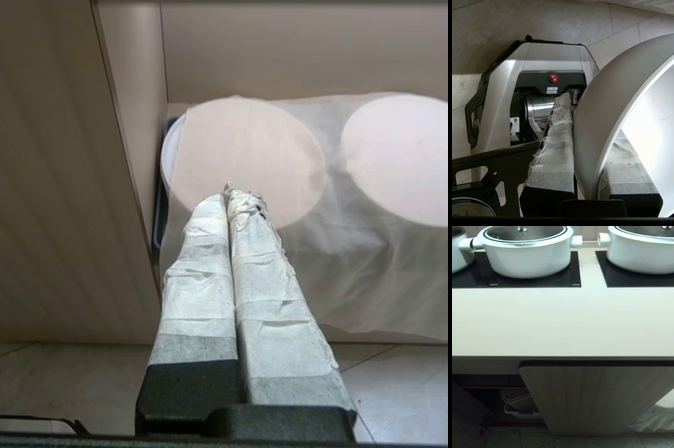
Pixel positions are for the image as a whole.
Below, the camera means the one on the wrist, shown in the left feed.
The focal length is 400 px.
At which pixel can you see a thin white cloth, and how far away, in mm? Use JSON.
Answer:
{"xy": [416, 261], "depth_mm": 585}

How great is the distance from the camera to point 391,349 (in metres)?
0.95

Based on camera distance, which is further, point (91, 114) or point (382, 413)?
point (382, 413)

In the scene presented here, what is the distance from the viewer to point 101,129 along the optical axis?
31.7 cm

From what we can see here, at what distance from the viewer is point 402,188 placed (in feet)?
1.89

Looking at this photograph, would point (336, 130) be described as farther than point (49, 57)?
Yes

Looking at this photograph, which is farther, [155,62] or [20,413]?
[20,413]

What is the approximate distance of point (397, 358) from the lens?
3.073ft

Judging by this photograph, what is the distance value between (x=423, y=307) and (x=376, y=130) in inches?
12.21

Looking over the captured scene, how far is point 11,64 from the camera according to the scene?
0.26 meters

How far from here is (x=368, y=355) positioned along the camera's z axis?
36.88 inches

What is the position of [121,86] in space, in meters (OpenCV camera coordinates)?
(-0.085, -0.112, 0.320)

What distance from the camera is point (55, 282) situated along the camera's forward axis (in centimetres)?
59.0

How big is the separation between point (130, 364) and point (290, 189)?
1.915ft

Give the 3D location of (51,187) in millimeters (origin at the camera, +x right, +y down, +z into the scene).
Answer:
(-172, -35, 380)

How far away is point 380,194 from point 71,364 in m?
0.75

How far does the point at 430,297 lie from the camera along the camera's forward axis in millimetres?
661

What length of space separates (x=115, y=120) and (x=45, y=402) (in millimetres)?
779
